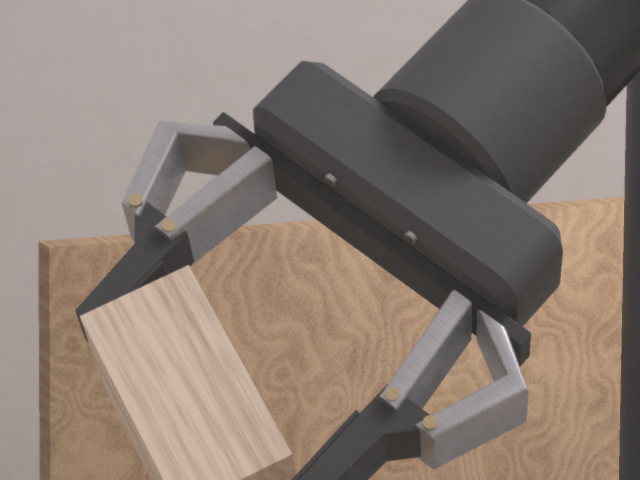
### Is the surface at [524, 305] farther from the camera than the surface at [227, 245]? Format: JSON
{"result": false}

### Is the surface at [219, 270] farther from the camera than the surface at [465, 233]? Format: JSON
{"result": true}

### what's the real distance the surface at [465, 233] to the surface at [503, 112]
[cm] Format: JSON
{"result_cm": 4.3}

